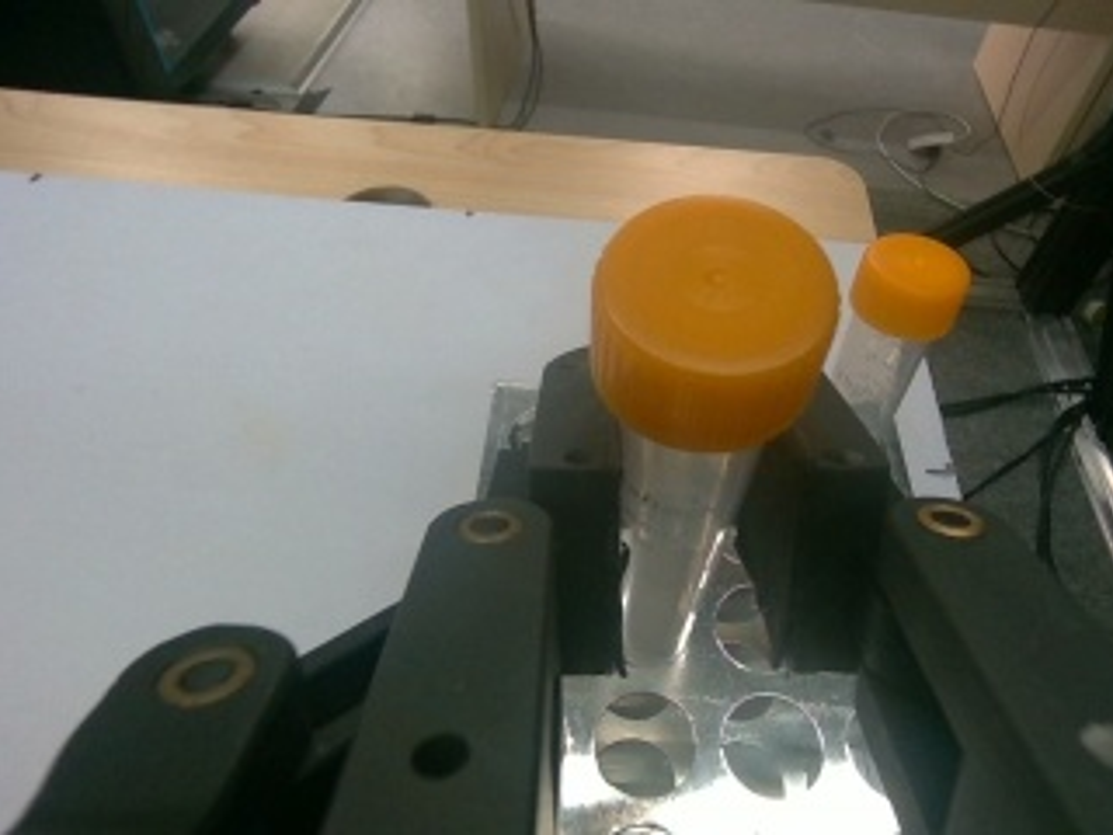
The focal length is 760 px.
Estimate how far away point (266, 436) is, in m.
0.27
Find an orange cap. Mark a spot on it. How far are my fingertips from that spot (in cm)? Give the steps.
Where the fingertips would meet: pixel (681, 461), depth ≈ 11.2 cm
Orange cap: pixel (913, 287), depth ≈ 14.2 cm
Ahead = object depth − fingertip depth = 14.2 − 11.2 = 3.0 cm
Right of the fingertips ≈ 4.6 cm
Down from the fingertips ≈ -3.1 cm
Straight-line distance = √(ahead² + right² + down²) = √(3.0² + 4.6² + (-3.1)²) = 6.3 cm
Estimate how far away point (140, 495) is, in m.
0.25
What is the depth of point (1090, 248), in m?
1.26
